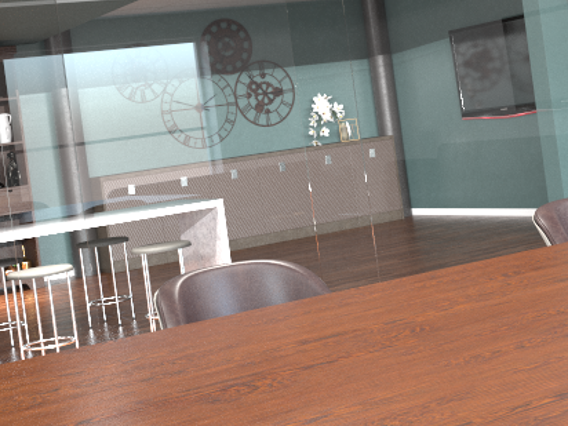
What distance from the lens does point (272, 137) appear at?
202 inches

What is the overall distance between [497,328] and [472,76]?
12.4 feet

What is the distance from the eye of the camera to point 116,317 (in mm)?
4847

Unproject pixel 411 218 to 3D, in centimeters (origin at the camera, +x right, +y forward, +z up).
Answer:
(57, 545, -2)

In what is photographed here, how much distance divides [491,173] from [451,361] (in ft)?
13.0

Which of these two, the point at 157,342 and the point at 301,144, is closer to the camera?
the point at 157,342

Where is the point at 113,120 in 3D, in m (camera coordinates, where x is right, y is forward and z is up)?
(-0.67, 4.83, 0.36)

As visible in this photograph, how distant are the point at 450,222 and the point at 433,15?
0.95 meters

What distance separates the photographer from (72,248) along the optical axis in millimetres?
4774

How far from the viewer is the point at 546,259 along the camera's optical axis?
2.65m

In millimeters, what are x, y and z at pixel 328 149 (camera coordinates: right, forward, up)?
(194, 5262, 274)

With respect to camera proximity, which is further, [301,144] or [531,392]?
[301,144]

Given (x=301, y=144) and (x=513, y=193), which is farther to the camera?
(x=513, y=193)

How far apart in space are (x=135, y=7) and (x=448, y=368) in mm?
3411

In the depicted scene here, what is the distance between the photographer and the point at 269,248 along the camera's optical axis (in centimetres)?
514

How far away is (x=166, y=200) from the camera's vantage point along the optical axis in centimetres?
493

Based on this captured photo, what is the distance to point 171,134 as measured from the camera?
16.2 feet

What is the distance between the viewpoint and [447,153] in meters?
5.54

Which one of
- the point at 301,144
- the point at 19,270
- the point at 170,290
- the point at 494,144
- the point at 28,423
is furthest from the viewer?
the point at 494,144

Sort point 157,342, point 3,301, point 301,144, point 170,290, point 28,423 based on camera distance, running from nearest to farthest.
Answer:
1. point 28,423
2. point 157,342
3. point 170,290
4. point 301,144
5. point 3,301

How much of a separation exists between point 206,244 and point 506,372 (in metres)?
3.42

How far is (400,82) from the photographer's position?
5.43m

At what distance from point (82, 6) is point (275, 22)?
0.84m
